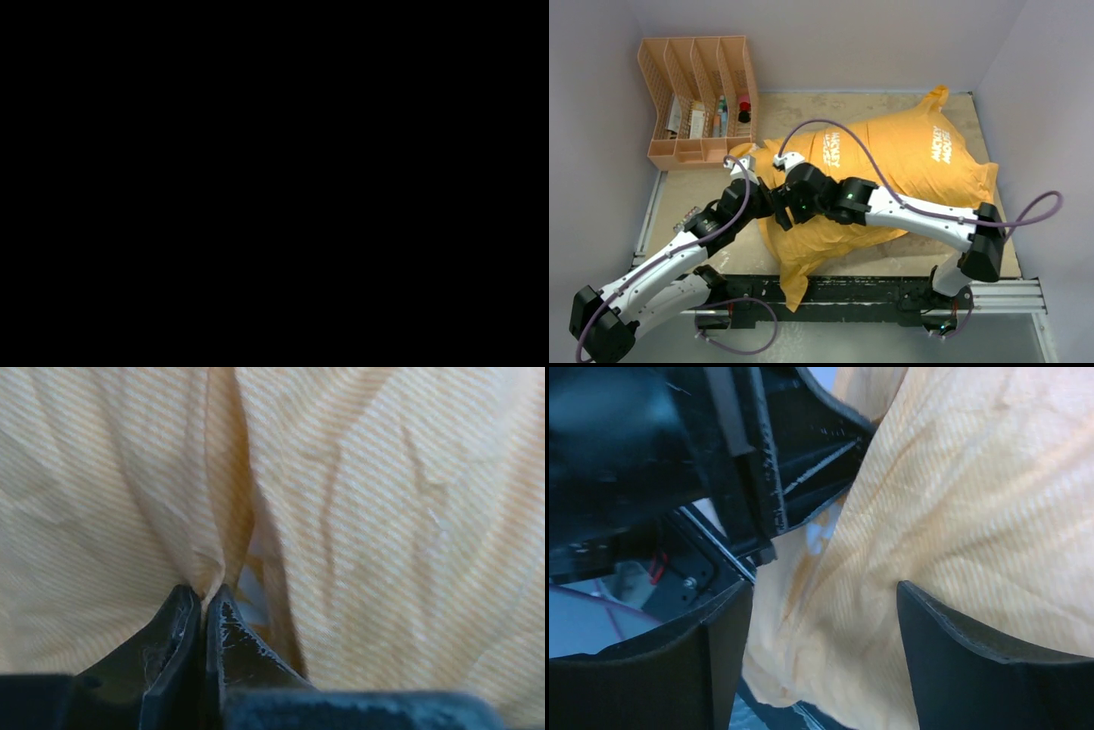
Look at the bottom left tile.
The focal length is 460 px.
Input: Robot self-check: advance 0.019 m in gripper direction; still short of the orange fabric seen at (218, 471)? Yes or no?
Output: Yes.
